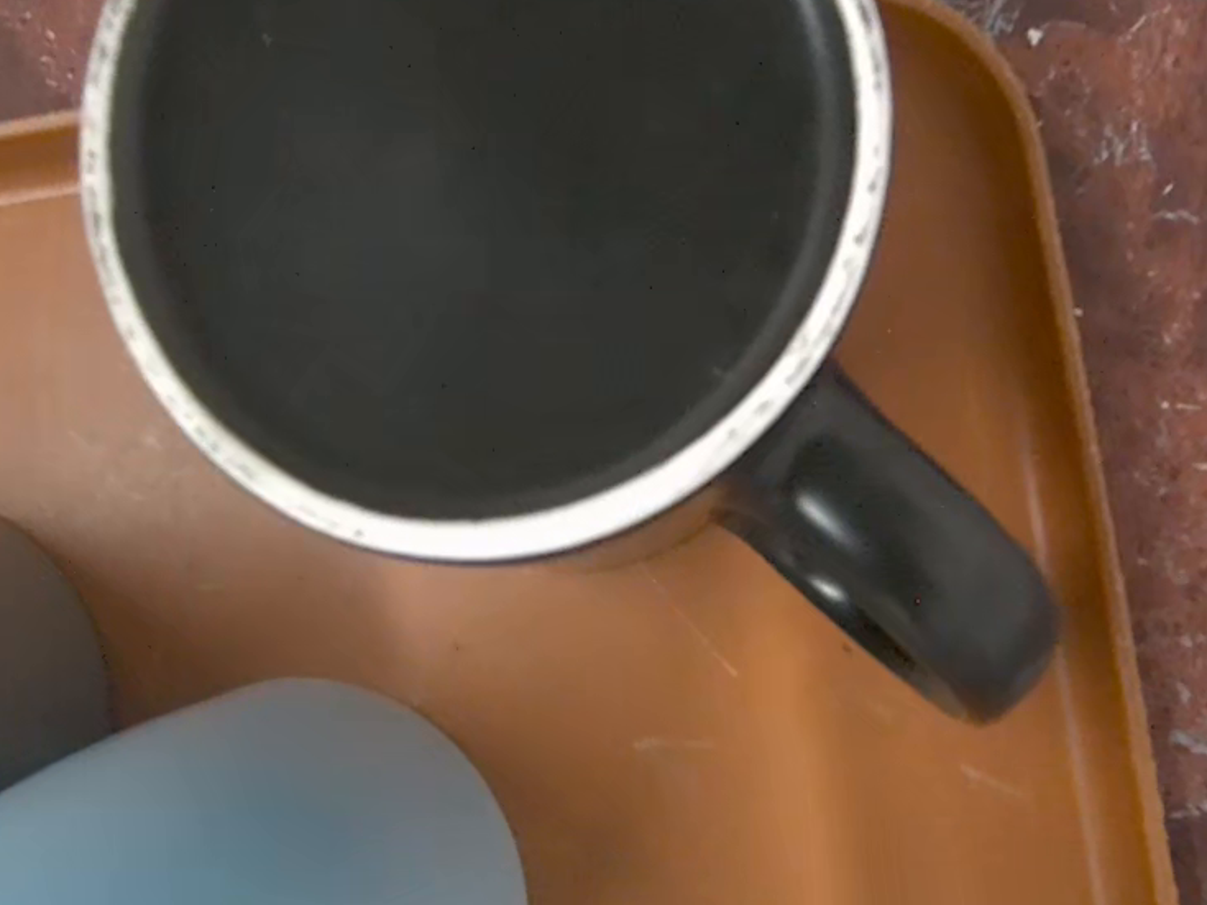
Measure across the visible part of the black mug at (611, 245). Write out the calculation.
Physical span ≈ 7.3 cm
Opposite edges: (149, 385), (888, 162)
Span in pixels = sqrt((888 - 149)^2 + (385 - 162)^2) = 772 px
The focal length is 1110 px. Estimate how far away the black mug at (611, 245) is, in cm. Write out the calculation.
Distance from the camera = focal length * physical span / span in pixels = 1110 * 7.3 / 772 = 10.5 cm
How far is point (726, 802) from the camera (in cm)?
19.5
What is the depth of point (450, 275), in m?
0.109
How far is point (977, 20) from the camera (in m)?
0.207
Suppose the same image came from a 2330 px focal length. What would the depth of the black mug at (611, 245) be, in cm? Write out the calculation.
Distance from the camera = focal length * physical span / span in pixels = 2330 * 7.3 / 772 = 22.0 cm
